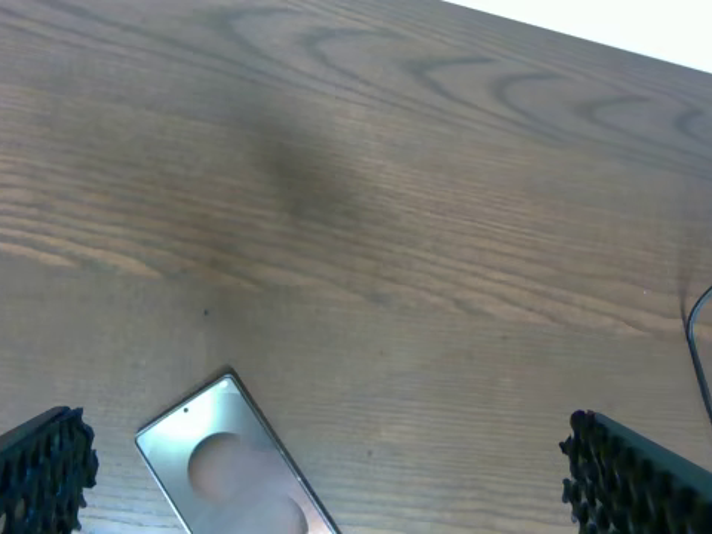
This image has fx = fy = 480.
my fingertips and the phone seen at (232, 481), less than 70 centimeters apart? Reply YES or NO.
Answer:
YES.
